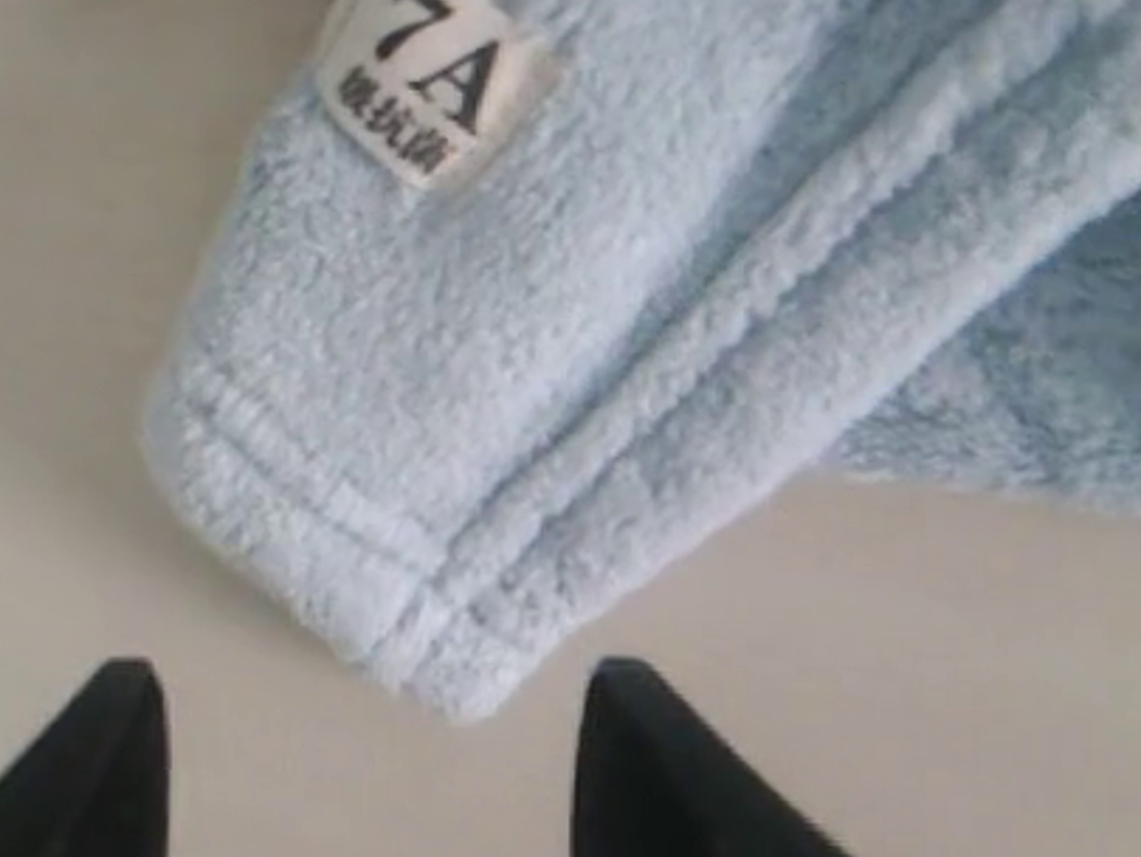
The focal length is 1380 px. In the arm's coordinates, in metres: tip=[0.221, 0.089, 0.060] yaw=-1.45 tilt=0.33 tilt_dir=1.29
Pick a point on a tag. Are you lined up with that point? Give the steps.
Tag: pixel (424, 74)
Going straight down, the gripper lands at: (504, 560)
Error right in the picture ≈ -0.009 m
Error up in the picture ≈ 0.059 m
Picture right, in the arm's axes = (cos(yaw), sin(yaw)) = (cos(-1.45), sin(-1.45)) = (0.121, -0.993)
Picture up, in the arm's axes = (-sin(yaw), cos(yaw)) = (0.993, 0.121)
Move = error right * picture right + error up * picture up = -0.009 * (0.121, -0.993) + 0.059 * (0.993, 0.121) = (0.057, 0.016) m
Target = tip + move = (0.221, 0.089) + (0.057, 0.016) = (0.278, 0.105) m
Length of the move = sqrt(0.057^2 + 0.016^2) = 0.059 m
Lined up (within 0.02 m)? 0.059 >= 0.02, so no
